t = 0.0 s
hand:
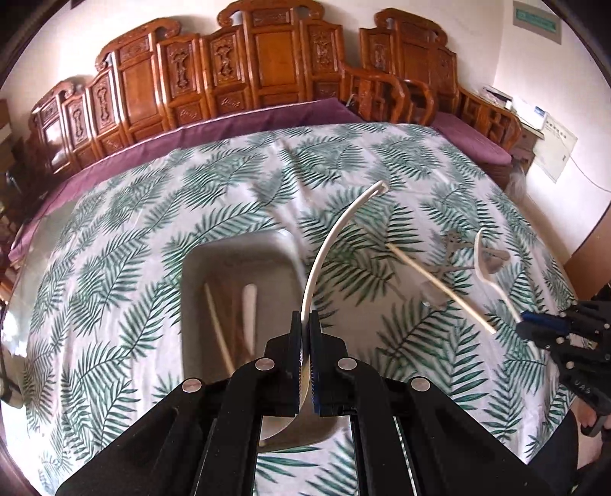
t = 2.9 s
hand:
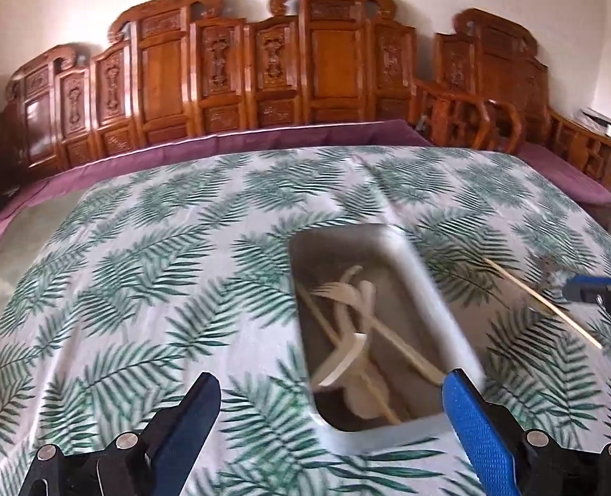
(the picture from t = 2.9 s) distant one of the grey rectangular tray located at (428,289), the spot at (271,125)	the spot at (271,125)
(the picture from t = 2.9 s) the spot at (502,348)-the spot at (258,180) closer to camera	the spot at (502,348)
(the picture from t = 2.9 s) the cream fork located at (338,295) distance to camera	27.4 cm
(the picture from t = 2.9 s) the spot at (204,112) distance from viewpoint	116.4 cm
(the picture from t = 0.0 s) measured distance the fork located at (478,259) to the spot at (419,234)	10.6 cm
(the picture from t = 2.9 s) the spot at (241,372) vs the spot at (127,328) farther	the spot at (127,328)
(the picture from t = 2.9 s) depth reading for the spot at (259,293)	32.5 cm
